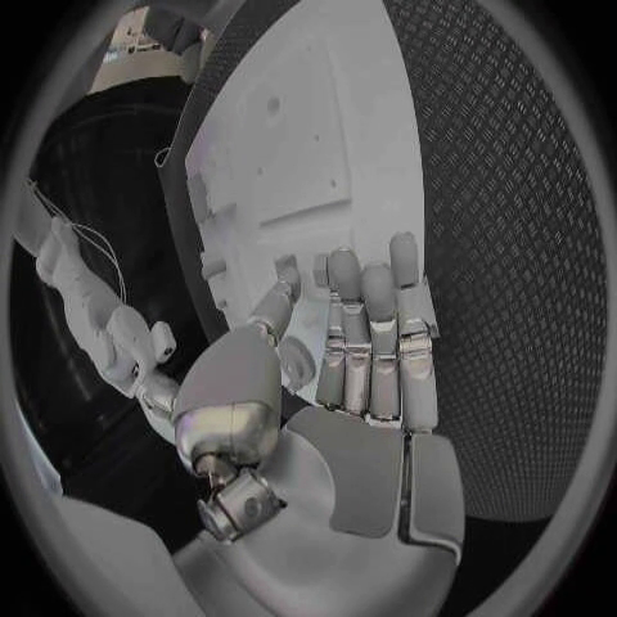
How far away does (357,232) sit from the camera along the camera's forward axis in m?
0.126

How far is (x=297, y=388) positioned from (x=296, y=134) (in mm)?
244

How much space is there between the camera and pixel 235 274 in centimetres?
25.7

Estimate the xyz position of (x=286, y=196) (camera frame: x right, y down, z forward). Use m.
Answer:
(-0.022, -0.082, 0.145)

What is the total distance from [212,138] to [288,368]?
0.945 ft

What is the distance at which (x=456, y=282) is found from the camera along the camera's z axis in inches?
3.82

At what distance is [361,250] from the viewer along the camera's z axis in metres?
0.130

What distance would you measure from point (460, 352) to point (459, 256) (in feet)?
0.206

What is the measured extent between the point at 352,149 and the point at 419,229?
0.065 meters

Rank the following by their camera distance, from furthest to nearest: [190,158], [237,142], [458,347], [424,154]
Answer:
[190,158], [237,142], [458,347], [424,154]

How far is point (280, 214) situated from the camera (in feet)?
0.513

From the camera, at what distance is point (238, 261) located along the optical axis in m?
0.242

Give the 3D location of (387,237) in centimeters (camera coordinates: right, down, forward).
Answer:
(5.5, -4.1, 11.5)

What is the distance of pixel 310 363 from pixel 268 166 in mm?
183

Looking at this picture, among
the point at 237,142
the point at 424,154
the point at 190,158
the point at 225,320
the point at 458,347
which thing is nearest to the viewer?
the point at 424,154

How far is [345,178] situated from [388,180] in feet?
0.102

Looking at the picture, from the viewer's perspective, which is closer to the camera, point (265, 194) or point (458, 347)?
point (458, 347)

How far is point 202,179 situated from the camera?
0.213 meters

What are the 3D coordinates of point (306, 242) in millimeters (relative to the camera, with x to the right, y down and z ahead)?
(-4, -47, 148)

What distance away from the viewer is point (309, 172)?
0.124 m

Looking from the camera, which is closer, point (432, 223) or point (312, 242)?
point (432, 223)

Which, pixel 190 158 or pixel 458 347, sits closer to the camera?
pixel 458 347

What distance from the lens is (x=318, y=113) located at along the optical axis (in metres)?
0.100
